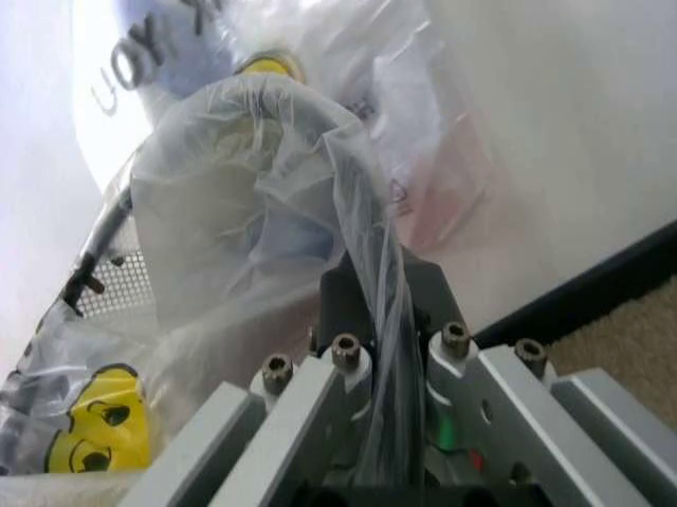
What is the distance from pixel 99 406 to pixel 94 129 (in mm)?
240

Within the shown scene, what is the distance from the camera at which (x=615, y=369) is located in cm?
35.4

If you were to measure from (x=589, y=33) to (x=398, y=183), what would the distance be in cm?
19.4

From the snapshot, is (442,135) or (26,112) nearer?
(442,135)

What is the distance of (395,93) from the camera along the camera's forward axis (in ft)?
0.926

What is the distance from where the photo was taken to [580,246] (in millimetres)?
371

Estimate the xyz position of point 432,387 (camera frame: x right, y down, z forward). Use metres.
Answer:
(0.027, 0.028, 0.096)

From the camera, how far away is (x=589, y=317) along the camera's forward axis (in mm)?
392

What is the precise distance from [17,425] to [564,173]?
446 millimetres

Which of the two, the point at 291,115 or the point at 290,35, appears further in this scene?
the point at 290,35

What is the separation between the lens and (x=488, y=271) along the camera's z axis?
0.393m

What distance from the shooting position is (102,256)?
0.637ft

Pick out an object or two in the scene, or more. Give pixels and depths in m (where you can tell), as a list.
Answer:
- garbage bag [254,180]: 0.152 m
- mesh [107,279]

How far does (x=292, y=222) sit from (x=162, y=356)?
89mm

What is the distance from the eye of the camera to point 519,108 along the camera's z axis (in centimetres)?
32.7

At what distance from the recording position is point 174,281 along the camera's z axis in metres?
0.175

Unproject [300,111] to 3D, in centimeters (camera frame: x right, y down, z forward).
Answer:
(-1.3, -4.0, 12.6)

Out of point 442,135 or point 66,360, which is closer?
point 66,360
